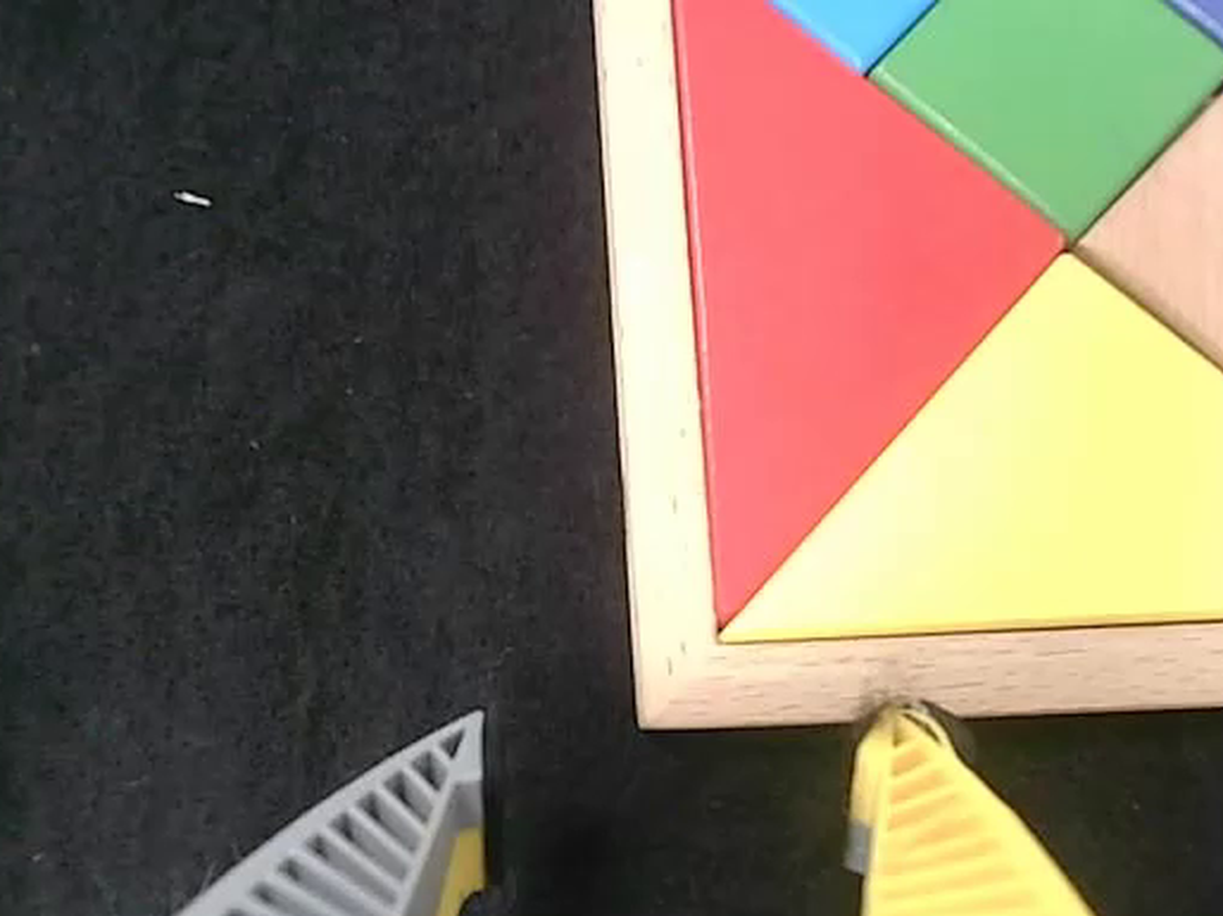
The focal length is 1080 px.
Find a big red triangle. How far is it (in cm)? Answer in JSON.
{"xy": [836, 312], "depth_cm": 13.7}
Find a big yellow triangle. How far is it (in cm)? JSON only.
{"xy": [1074, 500], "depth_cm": 13.3}
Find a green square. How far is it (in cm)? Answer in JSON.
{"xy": [1050, 98], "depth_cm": 14.3}
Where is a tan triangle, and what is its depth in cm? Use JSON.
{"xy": [1205, 239], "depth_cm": 14.0}
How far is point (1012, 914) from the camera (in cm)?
9.3
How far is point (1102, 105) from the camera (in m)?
0.142
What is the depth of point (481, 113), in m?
0.149
